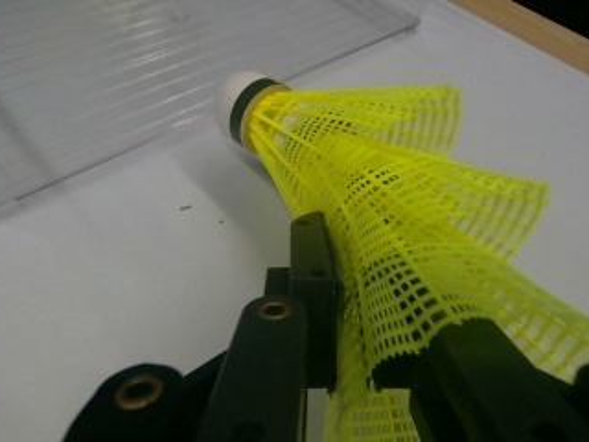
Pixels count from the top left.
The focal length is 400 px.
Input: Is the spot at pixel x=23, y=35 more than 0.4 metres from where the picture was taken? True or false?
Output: false
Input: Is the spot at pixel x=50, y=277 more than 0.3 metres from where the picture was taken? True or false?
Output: false
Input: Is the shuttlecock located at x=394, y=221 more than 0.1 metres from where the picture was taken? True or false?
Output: false
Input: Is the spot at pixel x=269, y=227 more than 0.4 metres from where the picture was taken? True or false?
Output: false
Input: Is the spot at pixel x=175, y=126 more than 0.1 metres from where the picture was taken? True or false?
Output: true
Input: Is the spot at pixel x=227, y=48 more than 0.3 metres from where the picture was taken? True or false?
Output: false
